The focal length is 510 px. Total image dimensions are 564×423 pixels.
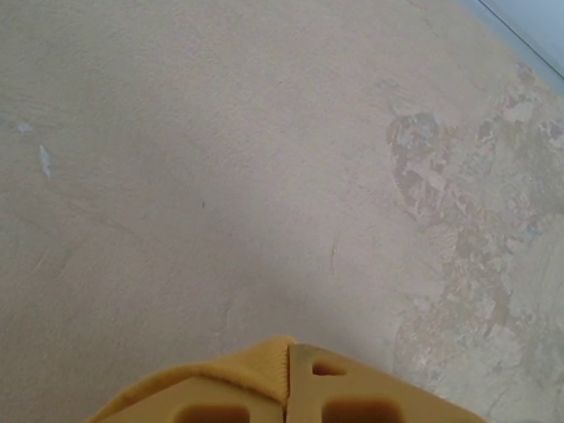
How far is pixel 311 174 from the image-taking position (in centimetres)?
30.2

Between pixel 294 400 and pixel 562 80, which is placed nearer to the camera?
pixel 294 400

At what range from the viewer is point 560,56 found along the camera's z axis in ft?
1.874

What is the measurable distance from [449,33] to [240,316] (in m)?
0.285

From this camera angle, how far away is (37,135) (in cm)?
21.8

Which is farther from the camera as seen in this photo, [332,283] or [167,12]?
[332,283]

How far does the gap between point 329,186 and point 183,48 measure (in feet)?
0.381

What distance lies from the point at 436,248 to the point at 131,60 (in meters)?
0.236

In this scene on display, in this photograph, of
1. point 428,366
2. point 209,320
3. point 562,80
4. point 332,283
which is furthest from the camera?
point 562,80

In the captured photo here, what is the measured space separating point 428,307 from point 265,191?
0.146 metres

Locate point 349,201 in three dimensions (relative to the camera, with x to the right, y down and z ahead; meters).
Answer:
(0.042, -0.006, 0.316)

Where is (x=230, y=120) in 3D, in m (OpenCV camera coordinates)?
(-0.028, -0.049, 0.275)

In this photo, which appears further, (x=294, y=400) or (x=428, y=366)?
(x=428, y=366)

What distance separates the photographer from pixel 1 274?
205mm

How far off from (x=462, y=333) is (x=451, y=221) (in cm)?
7.9

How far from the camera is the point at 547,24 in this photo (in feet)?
1.745

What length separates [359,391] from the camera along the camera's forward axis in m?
0.075

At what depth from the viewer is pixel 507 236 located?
407mm

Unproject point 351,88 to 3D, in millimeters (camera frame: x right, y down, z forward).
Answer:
(46, -81, 330)

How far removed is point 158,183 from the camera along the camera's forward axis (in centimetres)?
24.7

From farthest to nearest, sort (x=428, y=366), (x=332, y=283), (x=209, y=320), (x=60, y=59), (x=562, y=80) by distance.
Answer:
(x=562, y=80)
(x=428, y=366)
(x=332, y=283)
(x=209, y=320)
(x=60, y=59)

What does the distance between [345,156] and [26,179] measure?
0.601 feet

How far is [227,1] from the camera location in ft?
0.927
